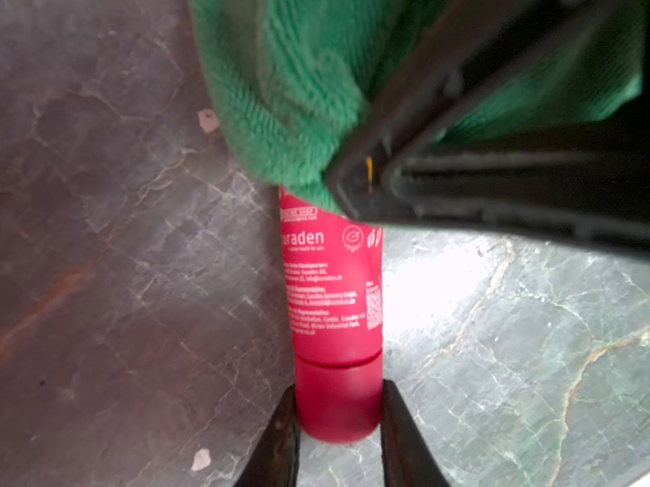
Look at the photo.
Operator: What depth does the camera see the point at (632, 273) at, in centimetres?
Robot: roughly 11.2 centimetres
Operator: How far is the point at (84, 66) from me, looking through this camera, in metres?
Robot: roughly 0.089 metres
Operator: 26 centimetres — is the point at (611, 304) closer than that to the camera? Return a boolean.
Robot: true
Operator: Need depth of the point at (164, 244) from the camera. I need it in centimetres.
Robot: roughly 9.7 centimetres
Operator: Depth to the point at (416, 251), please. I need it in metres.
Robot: roughly 0.104 metres
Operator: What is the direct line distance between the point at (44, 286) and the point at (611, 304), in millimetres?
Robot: roughly 220 millimetres
